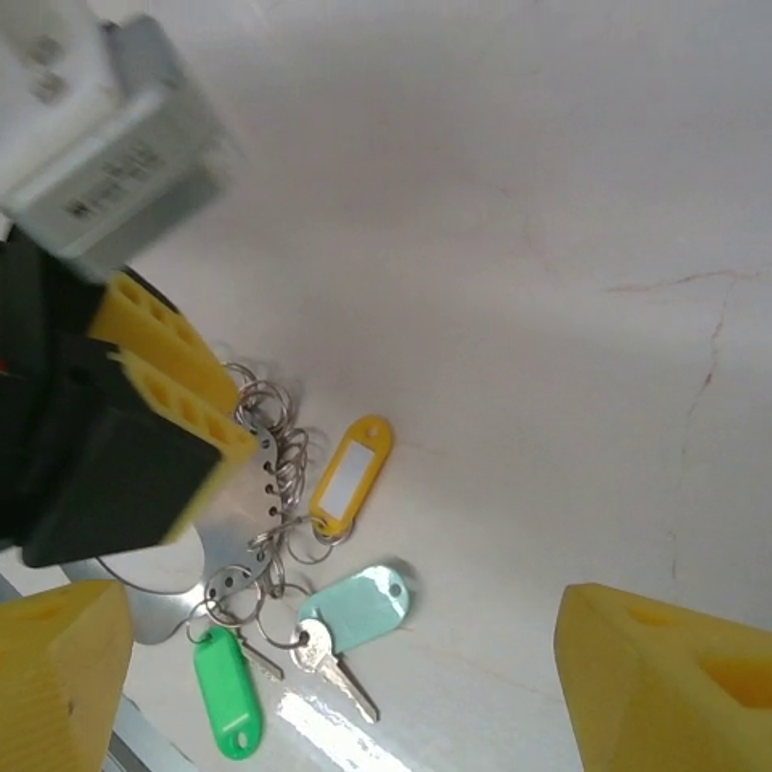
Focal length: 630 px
longest dimension the yellow tag near column 364, row 449
Use mm. about 50 millimeters
distance camera the green tag near column 229, row 692
Use mm. about 235 millimeters
what is distance of the silver key near column 314, row 658 to the camera
Use mm. about 225 millimeters
The yellow tag near column 364, row 449 — depth in mm? about 242 millimeters
